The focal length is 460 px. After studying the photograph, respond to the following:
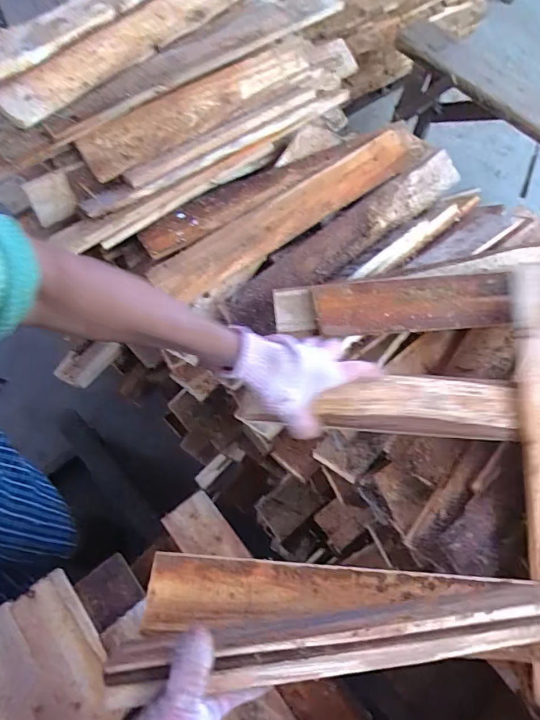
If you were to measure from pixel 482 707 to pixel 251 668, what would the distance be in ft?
1.610

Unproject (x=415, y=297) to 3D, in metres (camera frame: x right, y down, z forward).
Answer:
(0.195, -0.084, 0.611)

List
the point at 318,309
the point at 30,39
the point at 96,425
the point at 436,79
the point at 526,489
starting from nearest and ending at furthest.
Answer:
the point at 526,489 → the point at 318,309 → the point at 30,39 → the point at 96,425 → the point at 436,79

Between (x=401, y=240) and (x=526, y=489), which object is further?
(x=401, y=240)

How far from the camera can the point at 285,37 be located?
847mm

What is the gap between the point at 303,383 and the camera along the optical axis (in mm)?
466

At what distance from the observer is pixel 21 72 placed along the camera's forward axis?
69.3 centimetres

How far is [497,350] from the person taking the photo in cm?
63.4

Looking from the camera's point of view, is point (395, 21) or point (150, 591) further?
point (395, 21)

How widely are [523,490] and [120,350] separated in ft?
2.515

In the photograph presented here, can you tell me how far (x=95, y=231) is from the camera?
701 mm

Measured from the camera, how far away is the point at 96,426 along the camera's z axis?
1266 millimetres

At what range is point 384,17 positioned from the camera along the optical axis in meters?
1.584

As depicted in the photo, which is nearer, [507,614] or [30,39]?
[507,614]

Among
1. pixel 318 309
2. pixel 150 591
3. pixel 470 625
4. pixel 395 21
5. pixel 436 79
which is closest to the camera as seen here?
pixel 470 625

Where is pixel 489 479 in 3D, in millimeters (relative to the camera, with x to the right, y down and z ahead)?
(260, 142, 541)

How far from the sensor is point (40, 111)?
0.685 m

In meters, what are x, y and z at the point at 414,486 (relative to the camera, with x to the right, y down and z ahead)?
(0.180, 0.158, 0.569)

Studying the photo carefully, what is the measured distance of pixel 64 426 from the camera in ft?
4.128

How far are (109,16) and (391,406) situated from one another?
2.587ft

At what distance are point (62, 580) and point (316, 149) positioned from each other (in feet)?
2.605

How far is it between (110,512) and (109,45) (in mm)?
970

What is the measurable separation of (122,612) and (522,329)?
0.637 m
